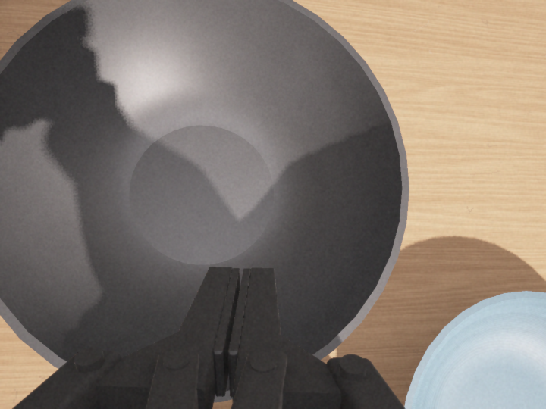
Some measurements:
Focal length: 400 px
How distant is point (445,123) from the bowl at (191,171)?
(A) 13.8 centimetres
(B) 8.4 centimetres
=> A
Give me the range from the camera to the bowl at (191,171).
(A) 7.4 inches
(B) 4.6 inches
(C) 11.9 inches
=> A
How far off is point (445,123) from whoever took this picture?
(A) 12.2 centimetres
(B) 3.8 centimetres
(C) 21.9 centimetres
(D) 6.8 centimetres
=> C
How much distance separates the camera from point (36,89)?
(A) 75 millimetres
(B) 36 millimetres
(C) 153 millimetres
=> C
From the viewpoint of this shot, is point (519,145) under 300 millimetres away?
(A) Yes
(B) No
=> A
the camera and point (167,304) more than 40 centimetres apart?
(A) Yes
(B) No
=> B
